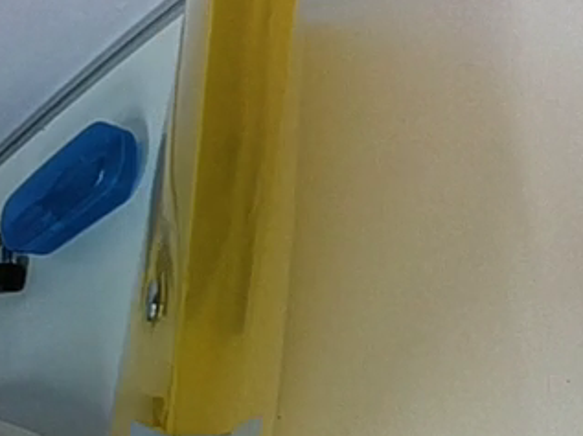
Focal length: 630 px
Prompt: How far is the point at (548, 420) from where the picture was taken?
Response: about 0.238 m

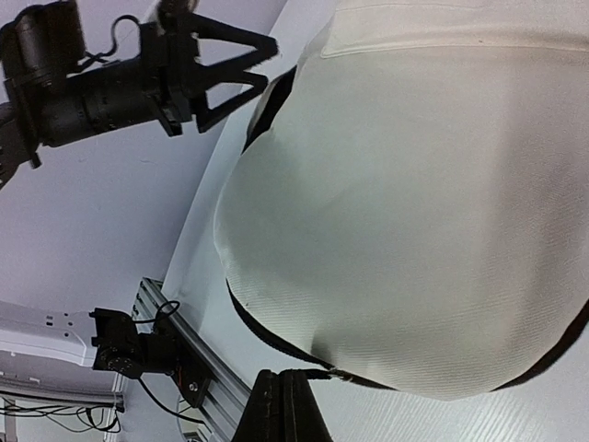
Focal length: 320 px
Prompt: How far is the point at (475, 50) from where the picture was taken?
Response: about 0.138 m

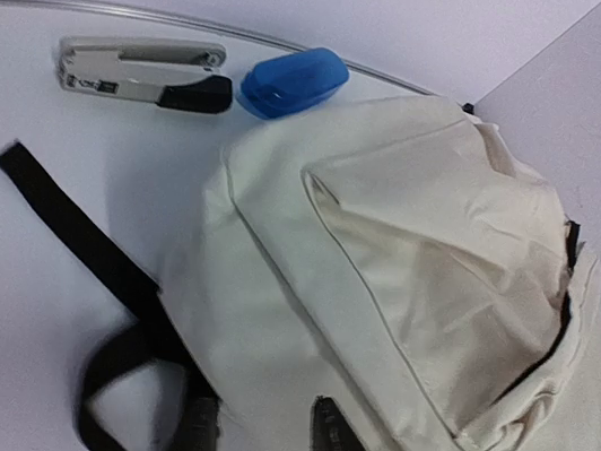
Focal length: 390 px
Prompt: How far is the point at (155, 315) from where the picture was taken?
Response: about 0.215 m

